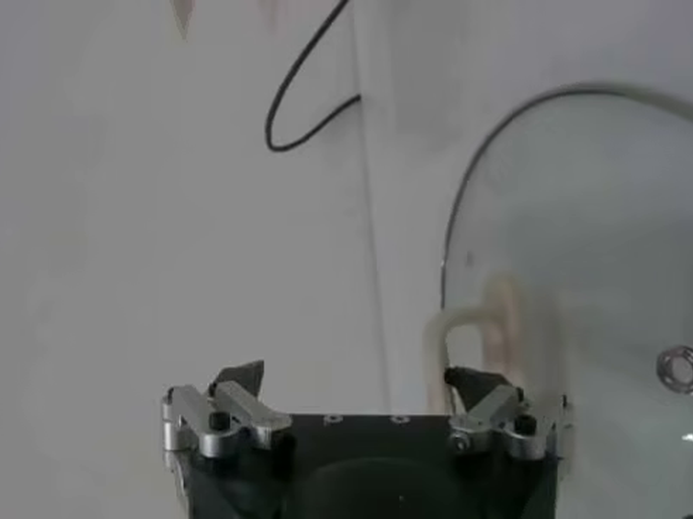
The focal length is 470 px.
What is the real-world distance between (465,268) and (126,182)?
1.405 ft

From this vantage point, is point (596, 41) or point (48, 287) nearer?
point (596, 41)

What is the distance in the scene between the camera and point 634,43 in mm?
171

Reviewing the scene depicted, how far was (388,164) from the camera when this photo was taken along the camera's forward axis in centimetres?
49.6

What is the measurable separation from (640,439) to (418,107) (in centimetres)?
29.4

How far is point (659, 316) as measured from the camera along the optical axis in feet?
0.561

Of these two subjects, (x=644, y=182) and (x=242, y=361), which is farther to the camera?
(x=242, y=361)

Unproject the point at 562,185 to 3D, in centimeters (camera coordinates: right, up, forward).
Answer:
(9.9, 3.4, 21.6)

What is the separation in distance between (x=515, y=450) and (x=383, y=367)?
1.470 ft

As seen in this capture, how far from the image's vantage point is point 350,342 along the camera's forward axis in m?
0.585

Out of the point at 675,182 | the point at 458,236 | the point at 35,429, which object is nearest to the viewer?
the point at 675,182

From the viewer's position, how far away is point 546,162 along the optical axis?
0.738ft

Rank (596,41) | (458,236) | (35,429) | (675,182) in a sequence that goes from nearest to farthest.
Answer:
(675,182) < (596,41) < (458,236) < (35,429)

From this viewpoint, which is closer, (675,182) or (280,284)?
(675,182)

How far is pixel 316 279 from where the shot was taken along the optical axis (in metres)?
0.582

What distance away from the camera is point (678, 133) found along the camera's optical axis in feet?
0.518

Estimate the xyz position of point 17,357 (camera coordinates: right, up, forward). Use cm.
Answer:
(-38.3, -11.4, 52.4)

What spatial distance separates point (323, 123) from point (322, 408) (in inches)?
14.12

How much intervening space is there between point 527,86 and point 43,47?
0.564 metres

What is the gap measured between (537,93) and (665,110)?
0.257 feet

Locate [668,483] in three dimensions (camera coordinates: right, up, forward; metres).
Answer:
(0.120, -0.083, 0.174)

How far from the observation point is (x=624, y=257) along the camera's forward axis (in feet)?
0.606

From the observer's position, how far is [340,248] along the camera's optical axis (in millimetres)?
589
